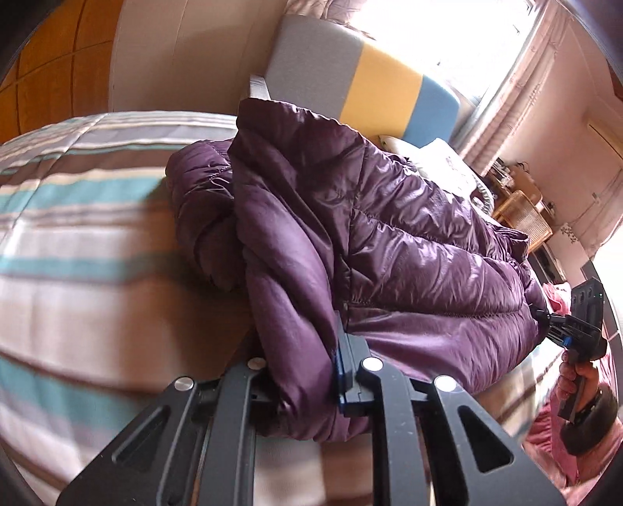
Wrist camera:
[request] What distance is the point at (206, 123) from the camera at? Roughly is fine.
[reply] 30 centimetres.
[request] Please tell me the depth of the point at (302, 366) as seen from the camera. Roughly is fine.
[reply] 8 centimetres.
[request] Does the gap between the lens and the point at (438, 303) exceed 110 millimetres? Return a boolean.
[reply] True
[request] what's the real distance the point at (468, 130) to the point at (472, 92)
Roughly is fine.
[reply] 34 centimetres.
